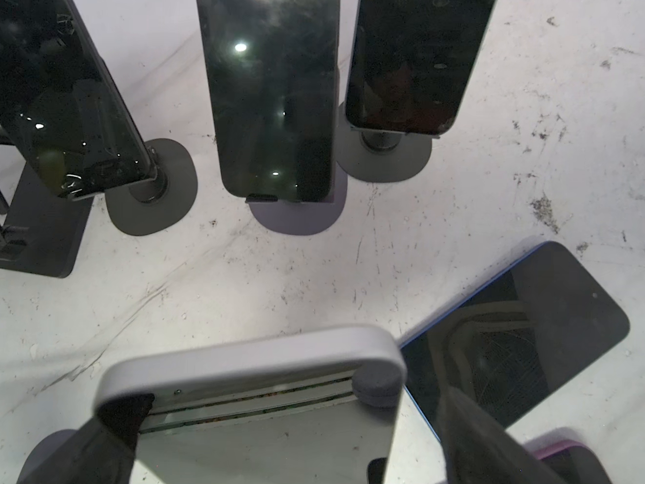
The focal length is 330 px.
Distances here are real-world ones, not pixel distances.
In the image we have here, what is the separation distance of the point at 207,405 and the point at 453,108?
208mm

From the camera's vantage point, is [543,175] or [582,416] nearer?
[582,416]

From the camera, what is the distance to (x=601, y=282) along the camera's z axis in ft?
0.862

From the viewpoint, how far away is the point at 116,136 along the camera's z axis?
0.189 m

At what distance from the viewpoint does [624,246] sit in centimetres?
26.9

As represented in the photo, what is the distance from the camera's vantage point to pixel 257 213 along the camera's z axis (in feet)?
0.875

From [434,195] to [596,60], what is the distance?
0.183 m

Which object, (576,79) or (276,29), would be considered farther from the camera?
(576,79)

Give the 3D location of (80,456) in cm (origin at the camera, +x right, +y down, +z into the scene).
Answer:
(-5.3, 4.4, 6.9)

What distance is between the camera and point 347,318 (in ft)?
0.824

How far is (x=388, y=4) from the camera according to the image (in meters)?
0.179

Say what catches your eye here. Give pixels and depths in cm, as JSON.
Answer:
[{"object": "cased phone", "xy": [252, 358], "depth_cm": 6.8}]

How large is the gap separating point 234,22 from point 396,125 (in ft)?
0.380

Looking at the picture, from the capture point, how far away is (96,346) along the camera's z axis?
0.240m

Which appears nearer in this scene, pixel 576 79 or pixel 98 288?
pixel 98 288

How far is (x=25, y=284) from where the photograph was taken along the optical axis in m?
0.248

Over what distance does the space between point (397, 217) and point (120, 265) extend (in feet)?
0.751

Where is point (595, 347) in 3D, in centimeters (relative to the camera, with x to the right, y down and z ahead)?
(17.7, 6.4, 24.4)
